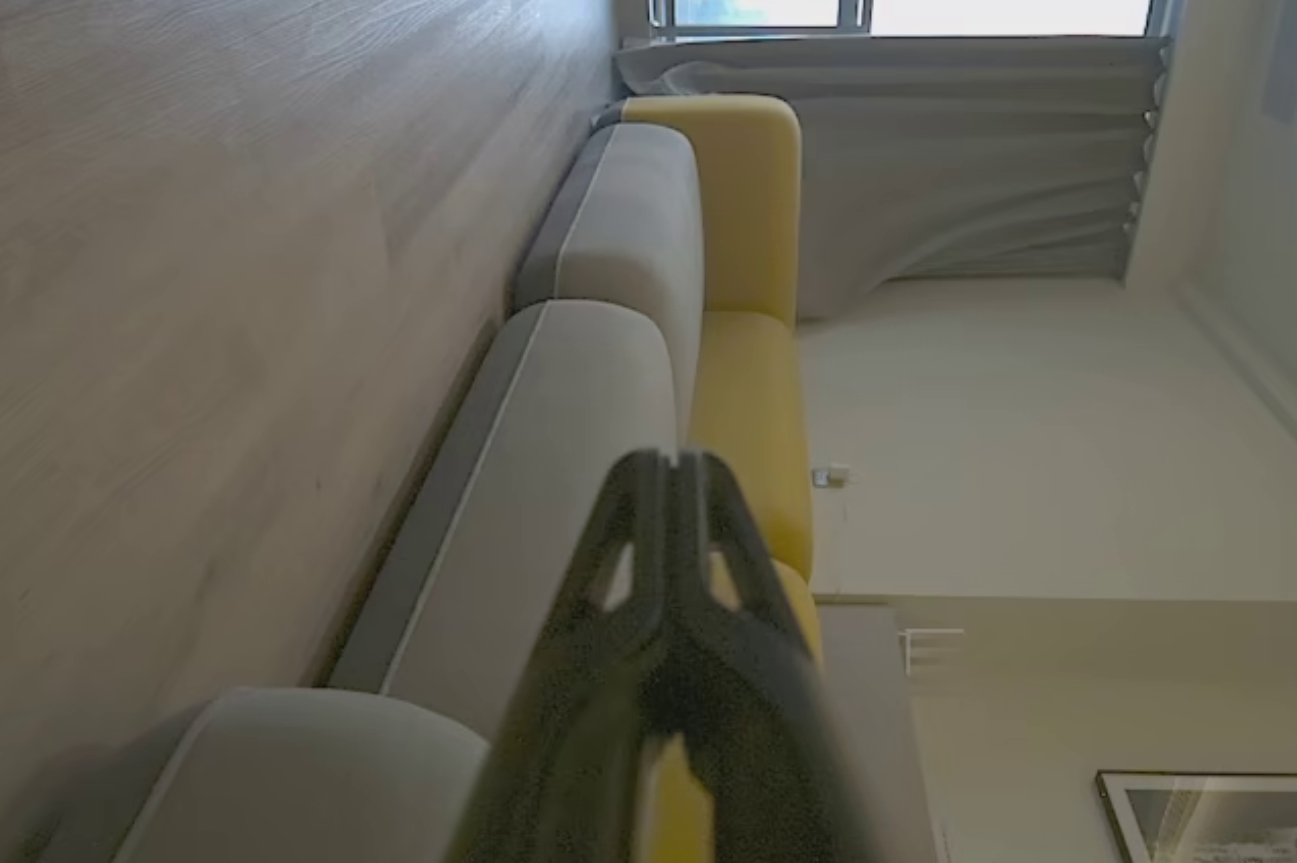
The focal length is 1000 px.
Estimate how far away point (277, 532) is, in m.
1.067
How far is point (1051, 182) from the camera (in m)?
4.028
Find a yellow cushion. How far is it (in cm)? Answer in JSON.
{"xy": [744, 129], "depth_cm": 310.1}
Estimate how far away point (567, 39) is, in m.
2.785
